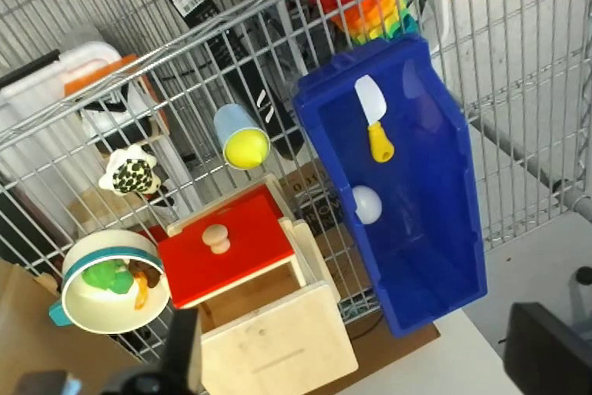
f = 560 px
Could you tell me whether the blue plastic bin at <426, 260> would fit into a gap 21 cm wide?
yes
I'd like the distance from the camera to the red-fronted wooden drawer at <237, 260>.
In camera coordinates, the red-fronted wooden drawer at <237, 260> has a depth of 49.3 cm.
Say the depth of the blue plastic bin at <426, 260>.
Relative to the camera, the blue plastic bin at <426, 260> sits at a depth of 76.5 cm.
